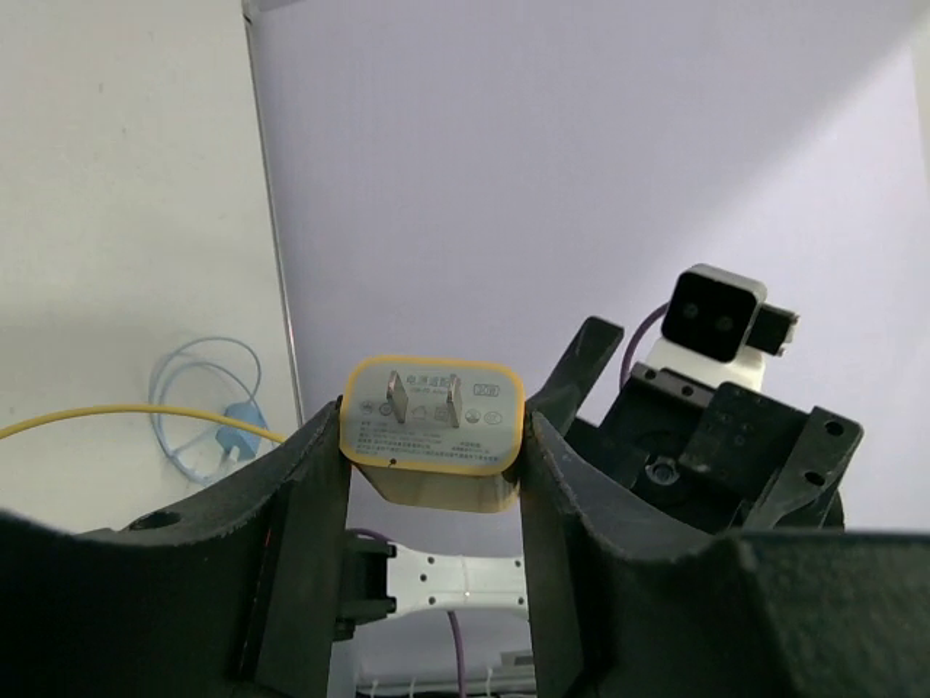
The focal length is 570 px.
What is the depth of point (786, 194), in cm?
73.1
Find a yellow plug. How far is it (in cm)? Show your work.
Pixel: (430, 428)
Edges: (341, 426), (520, 440)
Span in pixels = sqrt((520 - 341)^2 + (440 - 426)^2) = 180 px
Real span: about 4.0 cm
Distance = focal length * real span / span in pixels = 570 * 4.0 / 180 = 12.7 cm
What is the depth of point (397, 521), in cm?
81.5
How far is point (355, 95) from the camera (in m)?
0.823
